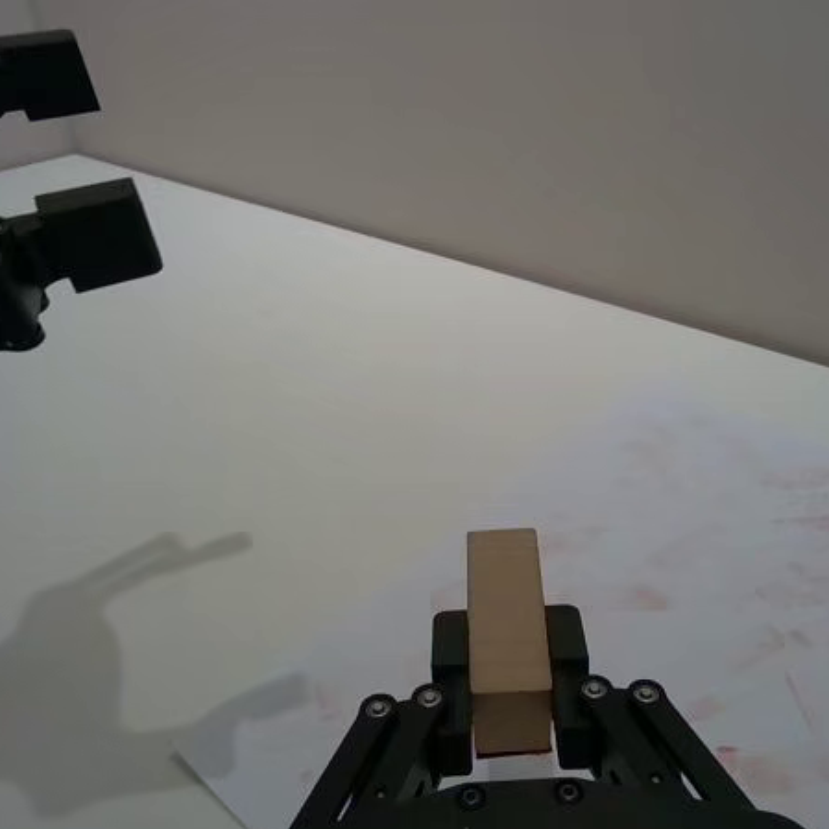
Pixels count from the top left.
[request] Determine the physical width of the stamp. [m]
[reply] Approximately 0.019 m.
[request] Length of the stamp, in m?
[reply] Approximately 0.052 m.
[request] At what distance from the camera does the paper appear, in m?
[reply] Approximately 0.307 m.
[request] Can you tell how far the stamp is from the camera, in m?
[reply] Approximately 0.168 m.
